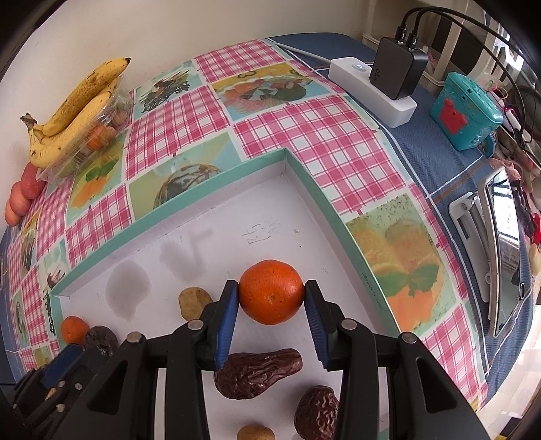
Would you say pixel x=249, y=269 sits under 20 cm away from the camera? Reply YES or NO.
YES.
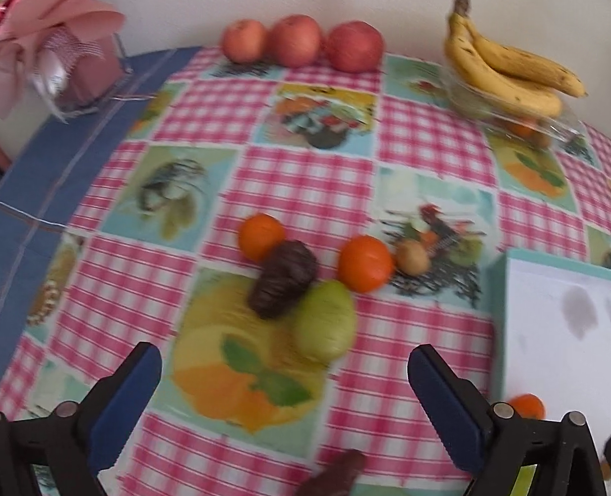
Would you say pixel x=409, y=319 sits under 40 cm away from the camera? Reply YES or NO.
YES.
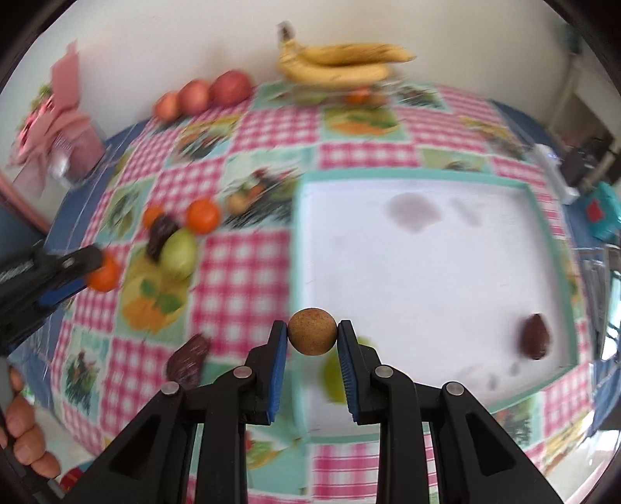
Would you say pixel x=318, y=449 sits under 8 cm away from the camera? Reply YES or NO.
NO.
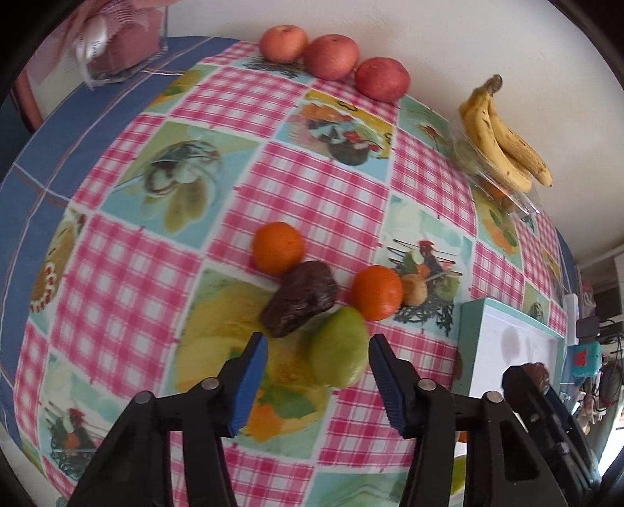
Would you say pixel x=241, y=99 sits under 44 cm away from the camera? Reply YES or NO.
YES.
